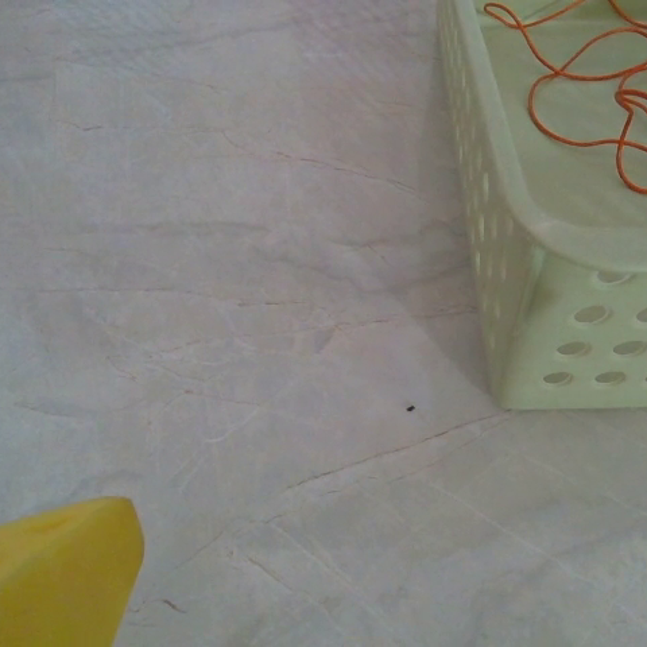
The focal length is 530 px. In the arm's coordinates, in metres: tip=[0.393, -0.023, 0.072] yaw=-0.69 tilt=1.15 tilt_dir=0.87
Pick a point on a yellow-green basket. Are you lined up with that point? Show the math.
Yellow-green basket: pixel (570, 324)
Where the gripper would land if lowered vertically: (398, 598)
Gap right in the image ≈ 0.039 m
Gap up in the image ≈ 0.046 m
Image right, in the arm's axes = (cos(yaw), sin(yaw)) = (cos(-0.69), sin(-0.69)) = (0.771, -0.637)
Image up, in the arm's axes = (-sin(yaw), cos(yaw)) = (0.637, 0.771)
Move = gap right × image right + gap up × image up = 0.039 × (0.771, -0.637) + 0.046 × (0.637, 0.771) = (0.059, 0.011) m
Goal = tip + move = (0.393, -0.023) + (0.059, 0.011) = (0.452, -0.012) m
Distance to move = √(0.059² + 0.011²) = 0.060 m
Lined up (within 0.02 m)? 0.060 ≥ 0.02, so no
